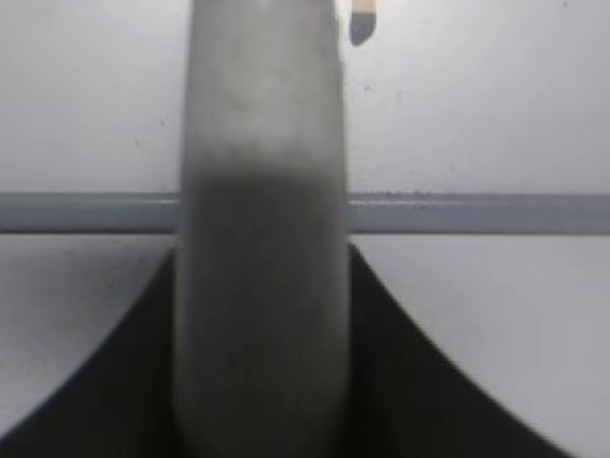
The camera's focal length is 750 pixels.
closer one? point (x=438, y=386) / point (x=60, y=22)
point (x=438, y=386)

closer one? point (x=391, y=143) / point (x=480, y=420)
point (x=480, y=420)

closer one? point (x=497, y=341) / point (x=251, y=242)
point (x=251, y=242)

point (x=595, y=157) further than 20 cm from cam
Nope

